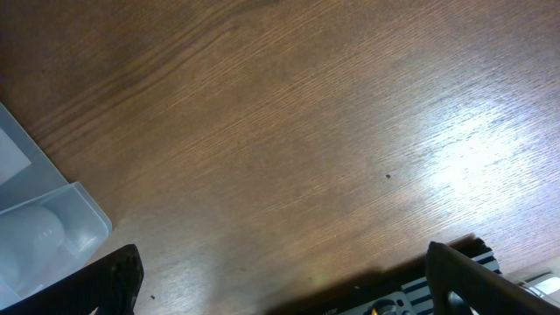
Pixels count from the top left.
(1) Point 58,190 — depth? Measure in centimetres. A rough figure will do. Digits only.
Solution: 32
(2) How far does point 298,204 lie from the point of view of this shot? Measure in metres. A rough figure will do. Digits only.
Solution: 0.31
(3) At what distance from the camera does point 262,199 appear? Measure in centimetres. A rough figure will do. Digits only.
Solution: 32
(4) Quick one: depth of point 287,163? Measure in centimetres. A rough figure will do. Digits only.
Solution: 30
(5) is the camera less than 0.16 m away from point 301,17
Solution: No
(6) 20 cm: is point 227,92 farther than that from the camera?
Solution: Yes
